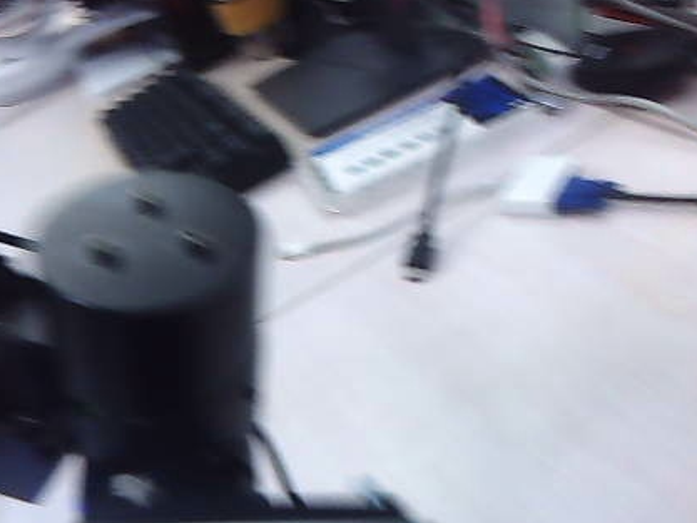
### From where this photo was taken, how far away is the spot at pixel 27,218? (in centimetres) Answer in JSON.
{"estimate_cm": 87.2}

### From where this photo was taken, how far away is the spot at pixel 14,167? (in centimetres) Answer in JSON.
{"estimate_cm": 102.6}

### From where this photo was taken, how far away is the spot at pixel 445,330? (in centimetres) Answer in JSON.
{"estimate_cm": 49.0}

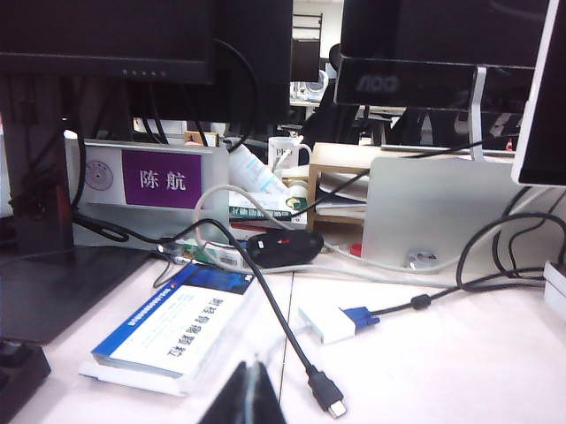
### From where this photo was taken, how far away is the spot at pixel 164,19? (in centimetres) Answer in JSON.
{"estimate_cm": 34.6}

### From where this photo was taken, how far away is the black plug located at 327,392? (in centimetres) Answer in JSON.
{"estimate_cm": 33.5}

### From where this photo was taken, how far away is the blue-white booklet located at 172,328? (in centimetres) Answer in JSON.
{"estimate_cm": 39.2}

